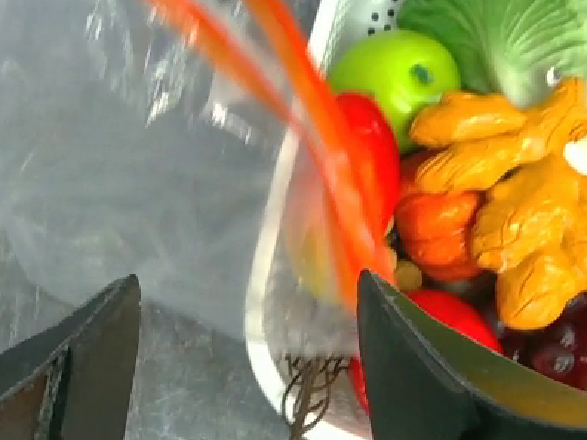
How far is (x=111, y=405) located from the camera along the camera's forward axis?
115mm

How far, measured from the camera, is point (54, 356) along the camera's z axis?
9.0cm

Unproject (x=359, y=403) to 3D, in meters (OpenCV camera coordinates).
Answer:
(0.036, 0.101, 0.322)

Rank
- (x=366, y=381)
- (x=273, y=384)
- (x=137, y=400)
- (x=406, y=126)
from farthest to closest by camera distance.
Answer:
(x=137, y=400)
(x=406, y=126)
(x=273, y=384)
(x=366, y=381)

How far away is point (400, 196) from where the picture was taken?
336 mm

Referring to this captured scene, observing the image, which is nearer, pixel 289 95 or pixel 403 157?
pixel 289 95

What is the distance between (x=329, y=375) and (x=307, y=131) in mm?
154

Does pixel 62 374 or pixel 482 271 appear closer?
pixel 62 374

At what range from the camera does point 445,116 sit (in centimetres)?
31.7

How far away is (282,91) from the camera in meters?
0.201

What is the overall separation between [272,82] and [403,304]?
0.104 m

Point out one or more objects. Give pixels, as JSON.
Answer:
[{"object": "bag", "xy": [83, 156]}]

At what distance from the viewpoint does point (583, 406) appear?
75 millimetres

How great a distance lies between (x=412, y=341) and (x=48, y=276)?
331mm

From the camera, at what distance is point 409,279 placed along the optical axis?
34.2 centimetres

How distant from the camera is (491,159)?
1.023 feet

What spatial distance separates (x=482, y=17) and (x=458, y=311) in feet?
0.562

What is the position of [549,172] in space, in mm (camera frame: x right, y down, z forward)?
(133, -25, 310)
